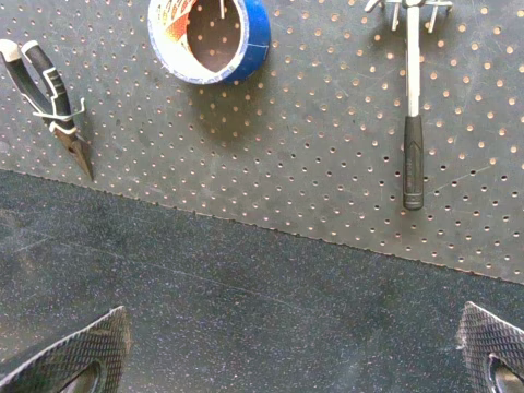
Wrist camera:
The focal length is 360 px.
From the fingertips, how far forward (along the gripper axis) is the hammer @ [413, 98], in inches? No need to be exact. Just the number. 9
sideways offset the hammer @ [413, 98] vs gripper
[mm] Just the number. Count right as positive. +95
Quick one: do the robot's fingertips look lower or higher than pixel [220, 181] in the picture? lower
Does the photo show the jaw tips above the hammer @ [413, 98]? no
